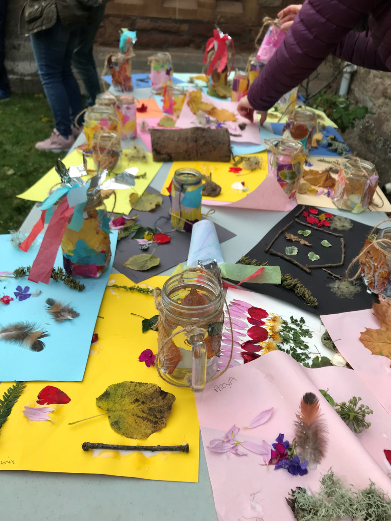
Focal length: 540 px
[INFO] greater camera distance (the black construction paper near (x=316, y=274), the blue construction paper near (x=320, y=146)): The blue construction paper.
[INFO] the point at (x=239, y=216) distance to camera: 0.947 metres.
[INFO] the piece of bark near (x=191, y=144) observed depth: 1.100 metres.
